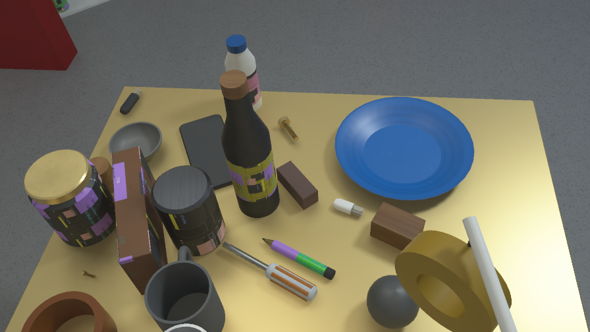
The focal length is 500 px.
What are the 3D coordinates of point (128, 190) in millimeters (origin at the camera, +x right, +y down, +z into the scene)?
(-212, 31, 641)

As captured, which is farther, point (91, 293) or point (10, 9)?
point (10, 9)

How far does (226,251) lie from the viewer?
0.679 m

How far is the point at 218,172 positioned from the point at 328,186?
0.166 m

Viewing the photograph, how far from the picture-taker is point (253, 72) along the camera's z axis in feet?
2.586

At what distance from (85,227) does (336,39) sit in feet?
4.949

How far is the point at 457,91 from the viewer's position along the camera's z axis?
175.6cm

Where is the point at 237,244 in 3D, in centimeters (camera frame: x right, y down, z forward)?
(-7.8, 10.6, 68.4)

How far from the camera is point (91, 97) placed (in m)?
1.865

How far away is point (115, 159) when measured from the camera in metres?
0.676

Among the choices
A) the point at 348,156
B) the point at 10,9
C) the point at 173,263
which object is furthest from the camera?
the point at 10,9

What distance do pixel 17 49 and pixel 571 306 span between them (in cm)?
200.2

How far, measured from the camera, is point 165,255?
67.0 centimetres

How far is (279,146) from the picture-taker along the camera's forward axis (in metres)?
0.790

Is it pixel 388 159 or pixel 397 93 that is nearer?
pixel 388 159

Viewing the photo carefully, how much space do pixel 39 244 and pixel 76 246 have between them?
2.985ft

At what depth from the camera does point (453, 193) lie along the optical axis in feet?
2.337
